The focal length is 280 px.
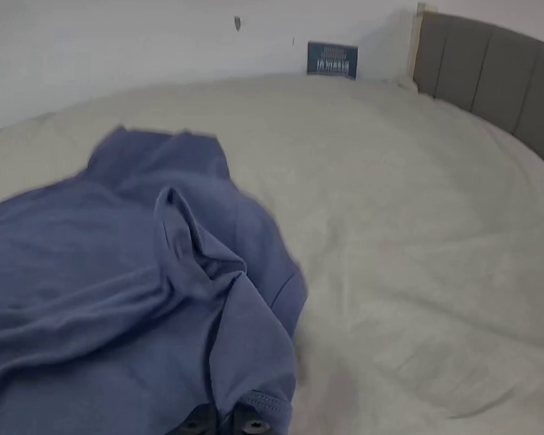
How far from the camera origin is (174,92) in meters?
0.658

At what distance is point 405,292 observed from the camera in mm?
187

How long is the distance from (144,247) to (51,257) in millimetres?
92

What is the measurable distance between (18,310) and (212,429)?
181mm

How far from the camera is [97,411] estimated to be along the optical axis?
0.108 meters

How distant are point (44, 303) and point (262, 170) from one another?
241 millimetres

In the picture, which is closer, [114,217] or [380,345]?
[380,345]

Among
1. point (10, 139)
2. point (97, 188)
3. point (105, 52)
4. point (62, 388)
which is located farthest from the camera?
point (105, 52)

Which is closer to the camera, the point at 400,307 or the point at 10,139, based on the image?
the point at 400,307

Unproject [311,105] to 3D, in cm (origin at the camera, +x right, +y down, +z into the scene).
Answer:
(7.7, -21.2, 51.9)

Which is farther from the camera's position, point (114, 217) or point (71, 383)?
point (114, 217)

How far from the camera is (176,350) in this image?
13.7 cm

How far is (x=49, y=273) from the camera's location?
7.01 inches

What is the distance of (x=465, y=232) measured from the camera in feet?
0.802

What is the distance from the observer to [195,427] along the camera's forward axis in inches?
2.80

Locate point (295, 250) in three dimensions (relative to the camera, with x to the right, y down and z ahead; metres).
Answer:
(0.018, 0.024, 0.213)

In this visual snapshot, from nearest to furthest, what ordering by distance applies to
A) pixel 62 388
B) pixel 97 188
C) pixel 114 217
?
pixel 62 388, pixel 114 217, pixel 97 188

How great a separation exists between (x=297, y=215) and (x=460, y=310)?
0.503ft

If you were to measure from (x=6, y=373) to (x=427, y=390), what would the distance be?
0.883ft

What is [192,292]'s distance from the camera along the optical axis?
157mm

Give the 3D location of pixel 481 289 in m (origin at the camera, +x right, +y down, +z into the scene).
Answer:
(0.176, 0.047, 0.192)

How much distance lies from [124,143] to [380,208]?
0.285 metres

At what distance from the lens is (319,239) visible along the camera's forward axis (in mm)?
224
